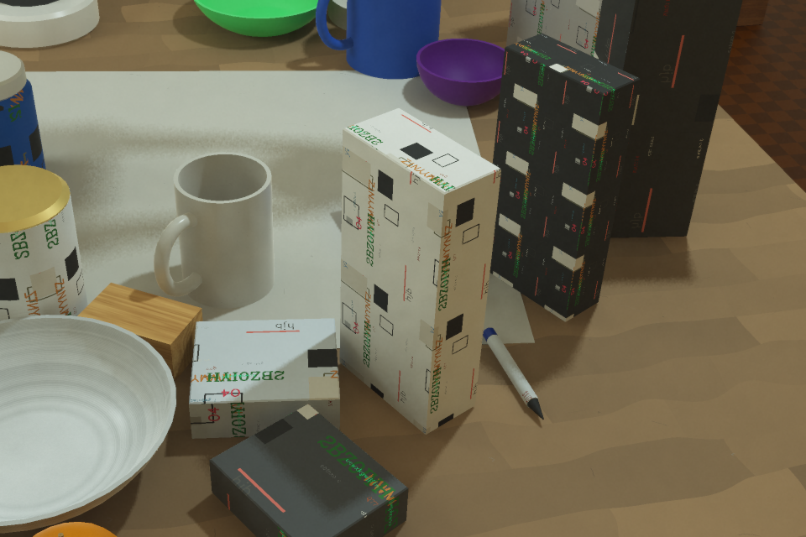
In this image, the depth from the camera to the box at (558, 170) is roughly 28.9 inches.
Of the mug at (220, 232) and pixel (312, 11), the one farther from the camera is pixel (312, 11).
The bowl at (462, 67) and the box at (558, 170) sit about 14.4 inches from each other.
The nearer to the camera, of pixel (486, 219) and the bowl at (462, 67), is pixel (486, 219).
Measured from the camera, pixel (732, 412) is 28.4 inches away.
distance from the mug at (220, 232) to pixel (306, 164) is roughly 8.4 inches
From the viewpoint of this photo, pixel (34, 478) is 25.4 inches away.
